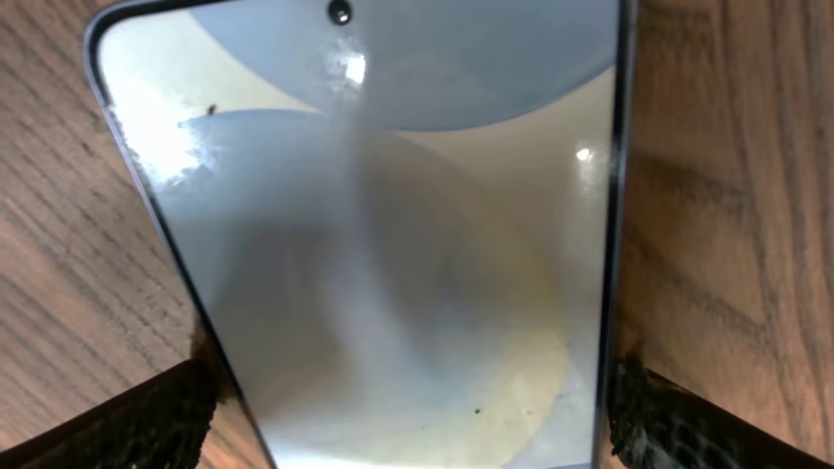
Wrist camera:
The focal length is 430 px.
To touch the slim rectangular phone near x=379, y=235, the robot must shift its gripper 1cm left, 4cm up and 1cm back.
